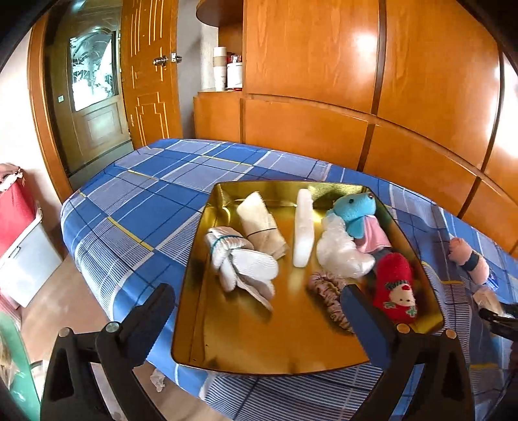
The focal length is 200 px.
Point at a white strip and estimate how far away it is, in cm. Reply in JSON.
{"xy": [304, 233], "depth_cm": 22.9}
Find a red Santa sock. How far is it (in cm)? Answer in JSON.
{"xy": [393, 288], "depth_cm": 18.3}
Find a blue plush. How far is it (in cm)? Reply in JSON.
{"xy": [354, 210], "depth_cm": 26.3}
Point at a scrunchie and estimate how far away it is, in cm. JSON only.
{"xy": [330, 291], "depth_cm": 20.8}
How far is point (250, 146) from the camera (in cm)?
58.2
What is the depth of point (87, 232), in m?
0.30
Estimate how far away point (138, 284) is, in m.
0.23
